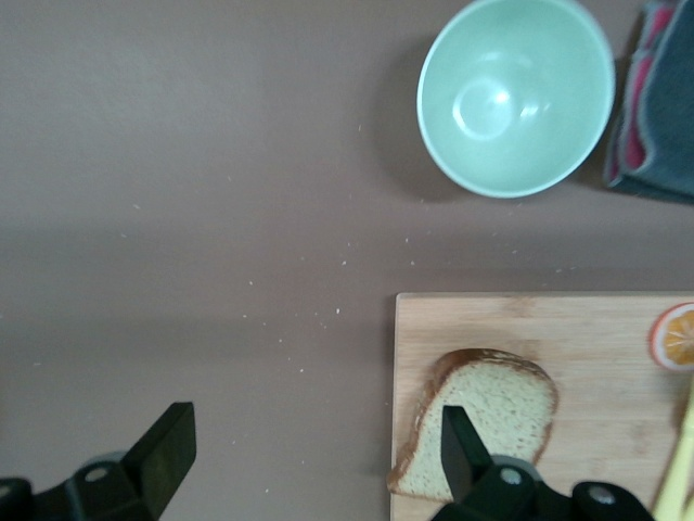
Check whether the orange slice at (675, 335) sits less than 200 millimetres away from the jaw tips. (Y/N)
N.
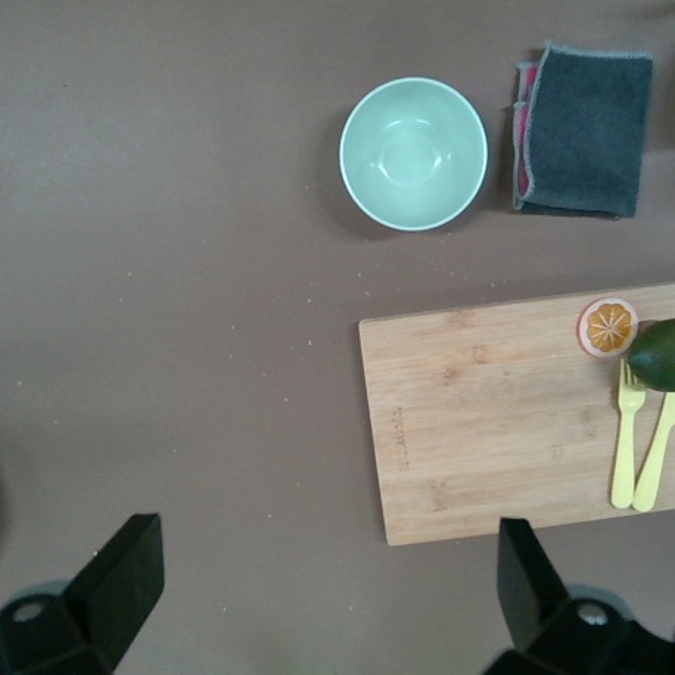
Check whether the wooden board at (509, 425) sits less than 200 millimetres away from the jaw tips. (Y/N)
N.
